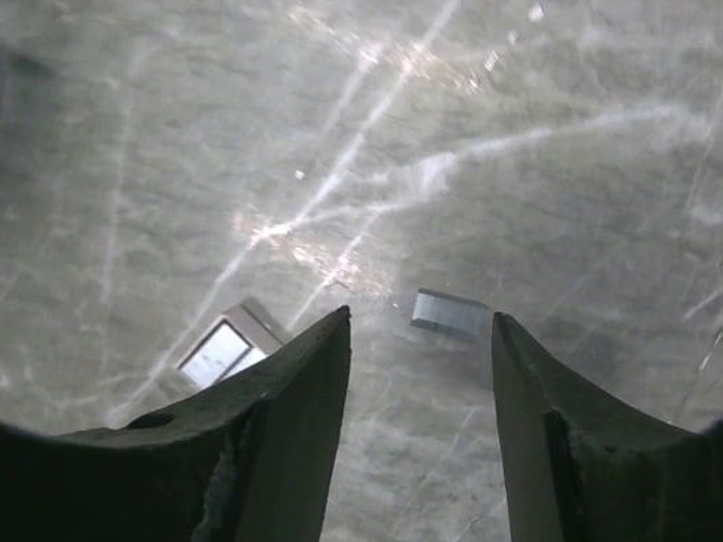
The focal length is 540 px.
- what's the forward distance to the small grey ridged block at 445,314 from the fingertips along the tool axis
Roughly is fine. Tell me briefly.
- 3 centimeters forward.
